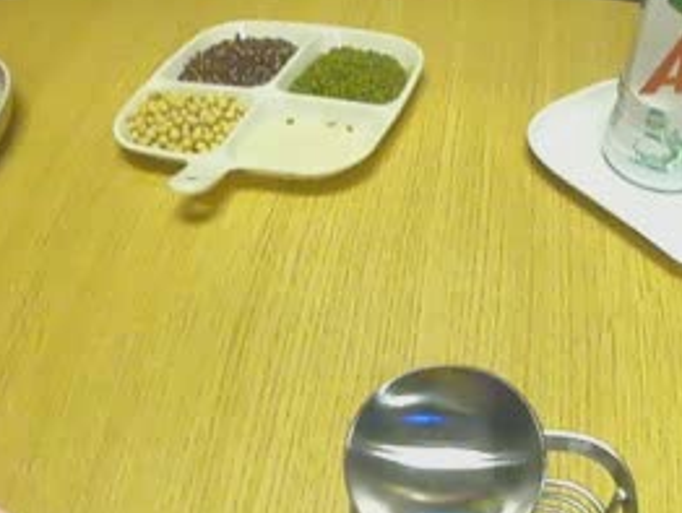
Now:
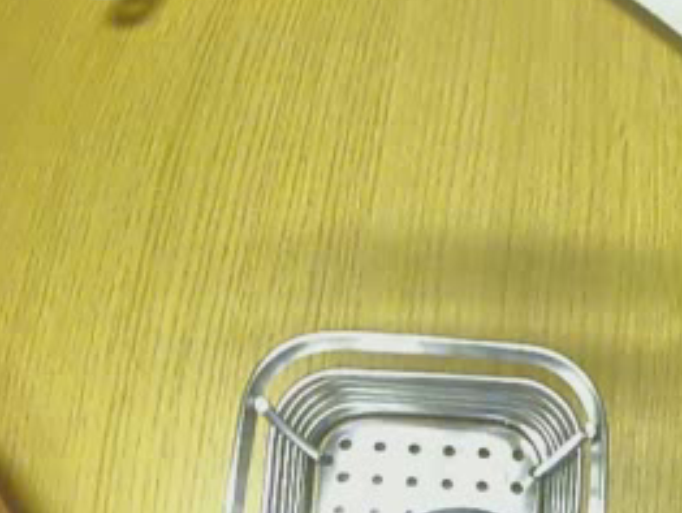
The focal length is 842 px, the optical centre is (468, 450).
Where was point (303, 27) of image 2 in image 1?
[347, 234]
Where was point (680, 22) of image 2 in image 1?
[650, 231]
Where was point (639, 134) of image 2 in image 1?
[624, 325]
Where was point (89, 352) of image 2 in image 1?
[165, 491]
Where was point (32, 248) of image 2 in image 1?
[113, 401]
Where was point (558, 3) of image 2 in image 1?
[553, 222]
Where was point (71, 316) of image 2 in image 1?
[149, 460]
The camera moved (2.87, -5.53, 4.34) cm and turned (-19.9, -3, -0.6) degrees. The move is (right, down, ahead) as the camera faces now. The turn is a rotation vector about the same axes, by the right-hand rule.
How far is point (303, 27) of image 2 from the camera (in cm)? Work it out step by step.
In image 1: (347, 234)
Lens distortion: too large to triangulate
Depth ≈ 30.1 cm
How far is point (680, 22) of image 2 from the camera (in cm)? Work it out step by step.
In image 1: (650, 231)
Lens distortion: too large to triangulate
Depth ≈ 29.3 cm
